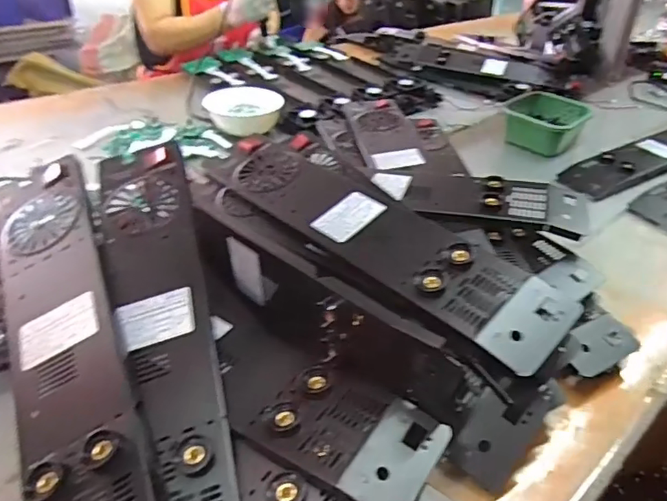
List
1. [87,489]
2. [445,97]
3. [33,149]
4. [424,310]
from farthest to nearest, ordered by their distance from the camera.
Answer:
[445,97] > [33,149] > [424,310] > [87,489]

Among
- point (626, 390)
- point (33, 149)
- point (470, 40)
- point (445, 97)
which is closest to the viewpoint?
point (626, 390)

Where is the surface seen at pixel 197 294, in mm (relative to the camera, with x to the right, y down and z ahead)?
(-127, 42, 526)

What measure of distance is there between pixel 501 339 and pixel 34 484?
1.255 ft

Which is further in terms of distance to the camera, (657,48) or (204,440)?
(657,48)

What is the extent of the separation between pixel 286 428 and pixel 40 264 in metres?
0.323

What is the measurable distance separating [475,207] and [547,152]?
481 mm

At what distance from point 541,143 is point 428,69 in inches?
20.34

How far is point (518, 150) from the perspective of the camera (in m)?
1.074

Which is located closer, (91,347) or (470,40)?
(91,347)

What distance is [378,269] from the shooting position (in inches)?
21.24

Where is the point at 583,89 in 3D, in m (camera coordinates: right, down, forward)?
(0.669, -0.431, 1.337)

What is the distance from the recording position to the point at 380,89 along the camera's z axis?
4.065 feet

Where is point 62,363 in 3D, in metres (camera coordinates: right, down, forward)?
(-0.232, 0.099, 0.494)

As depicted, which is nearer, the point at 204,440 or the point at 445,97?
the point at 204,440

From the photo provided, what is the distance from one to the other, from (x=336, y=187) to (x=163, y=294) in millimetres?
234

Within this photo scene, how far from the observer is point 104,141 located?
1.039 m

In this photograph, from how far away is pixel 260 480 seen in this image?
0.424 m

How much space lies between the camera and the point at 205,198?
687 millimetres

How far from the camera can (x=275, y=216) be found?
25.00 inches

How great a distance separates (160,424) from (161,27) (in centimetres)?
127.9

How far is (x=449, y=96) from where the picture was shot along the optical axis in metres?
1.267

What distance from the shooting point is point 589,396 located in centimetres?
55.7
